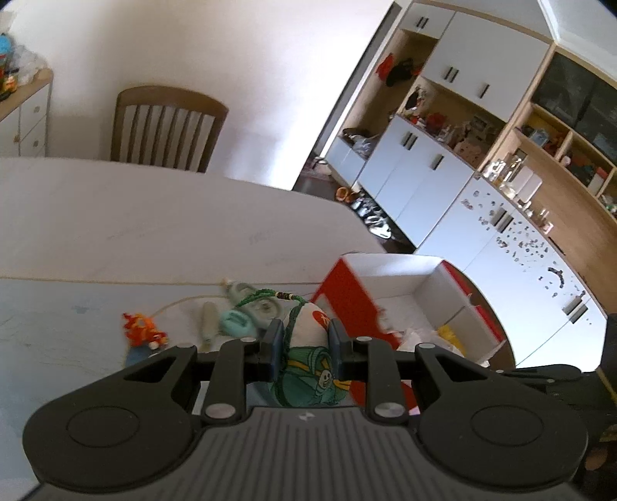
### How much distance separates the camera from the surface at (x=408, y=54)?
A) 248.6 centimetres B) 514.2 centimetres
A) 248.6 centimetres

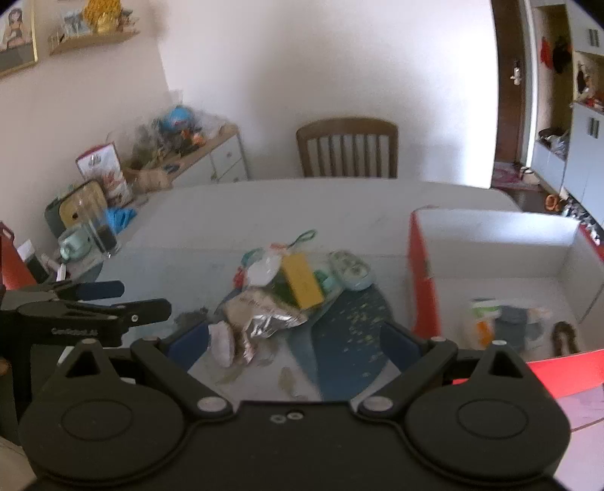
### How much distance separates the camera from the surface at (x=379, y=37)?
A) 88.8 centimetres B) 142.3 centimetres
A) 88.8 centimetres

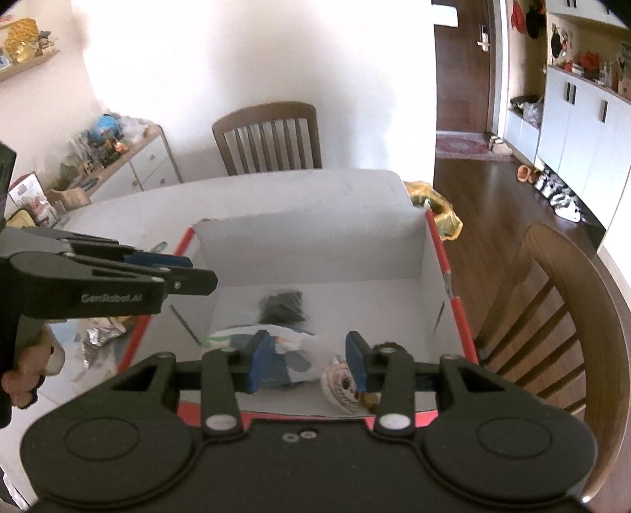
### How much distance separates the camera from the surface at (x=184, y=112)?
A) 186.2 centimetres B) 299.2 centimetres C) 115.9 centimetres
C) 115.9 centimetres

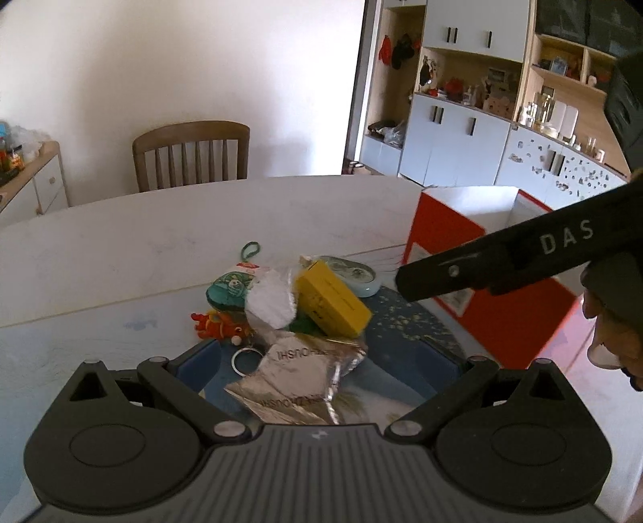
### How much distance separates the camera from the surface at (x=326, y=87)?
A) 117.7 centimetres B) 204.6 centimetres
A) 117.7 centimetres

